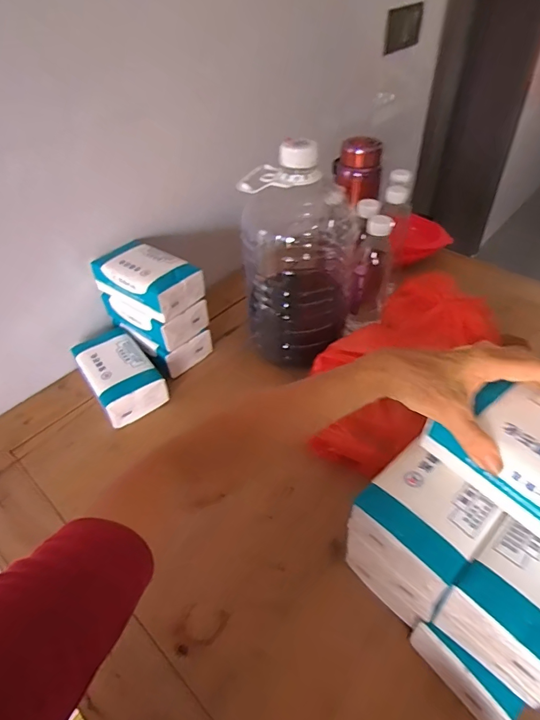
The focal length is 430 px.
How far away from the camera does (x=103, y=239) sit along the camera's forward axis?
2.793 feet

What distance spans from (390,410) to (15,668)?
43.2cm

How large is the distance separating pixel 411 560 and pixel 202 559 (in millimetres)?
253

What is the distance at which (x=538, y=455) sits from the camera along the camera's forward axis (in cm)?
31.2

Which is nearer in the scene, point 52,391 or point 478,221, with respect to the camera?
point 52,391

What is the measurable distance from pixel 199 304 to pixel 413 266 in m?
0.48

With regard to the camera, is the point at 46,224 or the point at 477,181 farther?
the point at 477,181

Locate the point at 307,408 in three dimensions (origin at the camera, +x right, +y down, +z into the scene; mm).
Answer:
(29, 37, 337)

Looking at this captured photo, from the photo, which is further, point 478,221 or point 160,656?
point 478,221

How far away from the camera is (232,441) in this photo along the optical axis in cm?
32.5

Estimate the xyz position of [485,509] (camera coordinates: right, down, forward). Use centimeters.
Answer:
(17.3, 11.9, 34.7)

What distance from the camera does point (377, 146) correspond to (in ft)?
2.26

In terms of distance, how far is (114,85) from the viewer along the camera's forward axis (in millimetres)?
694

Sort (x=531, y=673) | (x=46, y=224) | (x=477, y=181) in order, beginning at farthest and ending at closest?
(x=477, y=181)
(x=46, y=224)
(x=531, y=673)

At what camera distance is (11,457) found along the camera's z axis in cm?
61.5

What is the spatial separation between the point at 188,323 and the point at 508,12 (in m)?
2.11

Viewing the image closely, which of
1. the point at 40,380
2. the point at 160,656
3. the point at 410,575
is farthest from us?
the point at 40,380

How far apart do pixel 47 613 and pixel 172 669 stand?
273mm

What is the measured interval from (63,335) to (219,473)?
1.986ft

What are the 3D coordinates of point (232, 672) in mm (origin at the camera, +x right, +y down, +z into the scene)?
(-37, 305, 429)

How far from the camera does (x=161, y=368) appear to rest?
0.69 meters

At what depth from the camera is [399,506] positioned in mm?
354

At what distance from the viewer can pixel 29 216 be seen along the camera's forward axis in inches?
25.63
